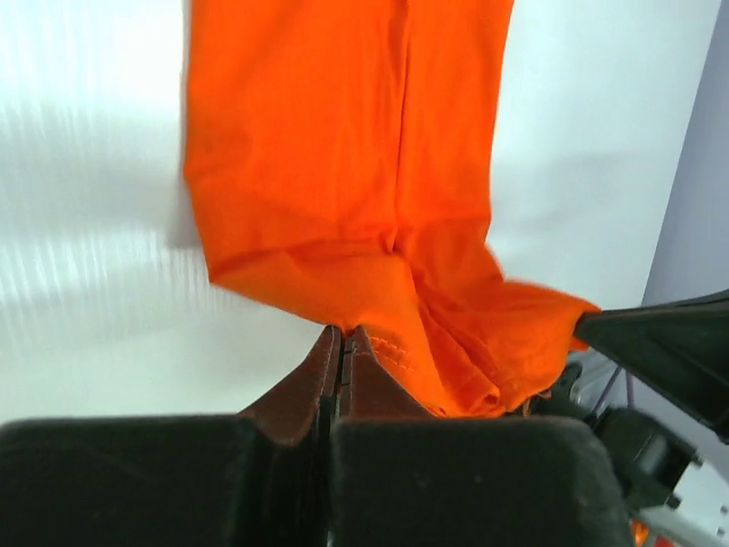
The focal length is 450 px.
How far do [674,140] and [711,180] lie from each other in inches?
3.25

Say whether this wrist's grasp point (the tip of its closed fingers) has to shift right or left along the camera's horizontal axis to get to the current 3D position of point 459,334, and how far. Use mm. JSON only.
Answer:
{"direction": "right", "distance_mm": 57}

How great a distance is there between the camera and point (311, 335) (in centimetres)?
28.4

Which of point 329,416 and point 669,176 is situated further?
point 669,176

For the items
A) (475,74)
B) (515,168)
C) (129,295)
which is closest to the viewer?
(129,295)

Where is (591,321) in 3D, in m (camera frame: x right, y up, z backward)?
(0.129, -0.025, -0.255)

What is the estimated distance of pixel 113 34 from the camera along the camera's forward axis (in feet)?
0.579

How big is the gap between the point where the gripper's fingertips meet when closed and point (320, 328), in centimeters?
14.0

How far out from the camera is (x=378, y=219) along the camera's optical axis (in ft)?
0.901

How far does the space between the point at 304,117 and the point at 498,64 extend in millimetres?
153

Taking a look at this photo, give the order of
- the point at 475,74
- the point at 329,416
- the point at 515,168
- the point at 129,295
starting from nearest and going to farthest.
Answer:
the point at 329,416, the point at 129,295, the point at 475,74, the point at 515,168

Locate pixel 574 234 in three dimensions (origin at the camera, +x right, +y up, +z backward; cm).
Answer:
(21.5, 4.6, -46.0)

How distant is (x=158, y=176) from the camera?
0.202m

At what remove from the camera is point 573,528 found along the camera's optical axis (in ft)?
0.096

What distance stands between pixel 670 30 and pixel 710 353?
0.406 meters

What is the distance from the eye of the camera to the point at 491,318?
10.03 inches

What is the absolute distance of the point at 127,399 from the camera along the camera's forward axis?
0.223 meters

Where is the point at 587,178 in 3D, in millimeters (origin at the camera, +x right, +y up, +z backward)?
(219, 100, -442)

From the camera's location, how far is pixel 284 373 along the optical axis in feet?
0.918

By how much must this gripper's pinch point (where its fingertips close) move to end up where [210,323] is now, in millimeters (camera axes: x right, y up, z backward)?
(-78, -5, -90)

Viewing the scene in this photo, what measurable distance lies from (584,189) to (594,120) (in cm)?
6.7

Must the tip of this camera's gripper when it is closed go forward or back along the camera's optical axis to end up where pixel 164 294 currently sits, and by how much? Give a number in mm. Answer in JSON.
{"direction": "forward", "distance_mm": 70}

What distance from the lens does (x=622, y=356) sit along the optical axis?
25.0 centimetres

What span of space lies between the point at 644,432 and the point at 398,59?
0.388 metres

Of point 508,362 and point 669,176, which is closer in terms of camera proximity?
point 508,362

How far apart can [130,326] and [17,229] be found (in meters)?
0.062
